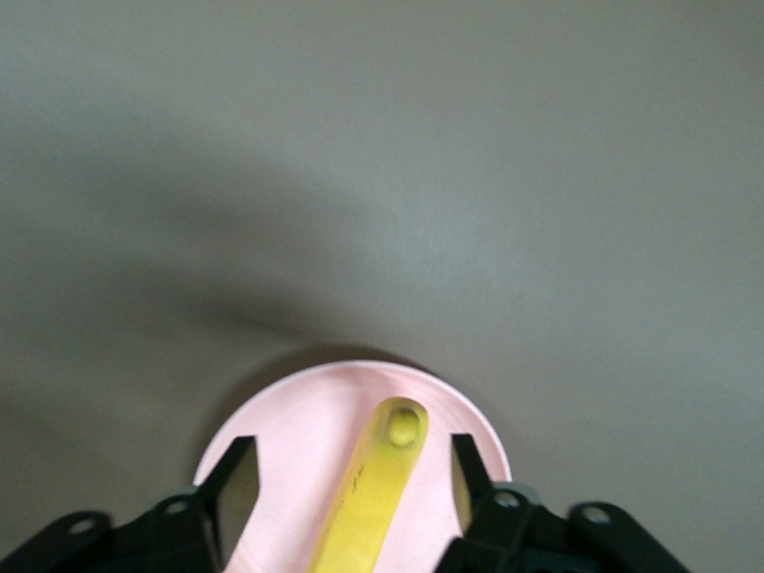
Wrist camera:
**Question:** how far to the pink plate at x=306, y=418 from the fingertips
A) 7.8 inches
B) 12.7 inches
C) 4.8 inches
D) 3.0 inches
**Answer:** C

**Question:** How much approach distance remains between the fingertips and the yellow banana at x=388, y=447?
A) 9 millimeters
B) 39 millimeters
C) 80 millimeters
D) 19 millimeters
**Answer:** C

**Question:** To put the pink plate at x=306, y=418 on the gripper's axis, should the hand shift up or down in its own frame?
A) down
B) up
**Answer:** A

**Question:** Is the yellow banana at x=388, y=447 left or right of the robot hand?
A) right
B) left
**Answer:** A

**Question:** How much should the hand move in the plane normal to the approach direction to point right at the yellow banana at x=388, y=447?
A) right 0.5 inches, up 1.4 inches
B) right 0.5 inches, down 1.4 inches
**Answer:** B

